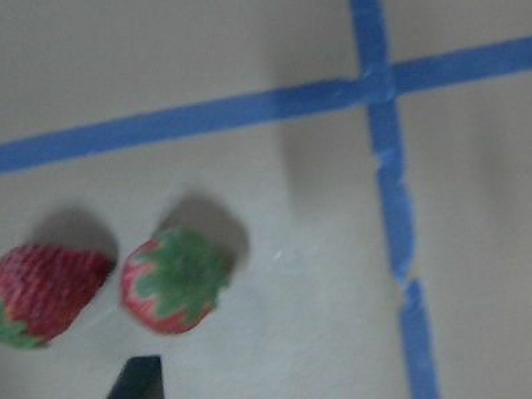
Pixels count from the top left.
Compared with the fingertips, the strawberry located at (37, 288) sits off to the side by 9.4 centimeters to the left.
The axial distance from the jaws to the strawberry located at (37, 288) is 3.3 centimeters.
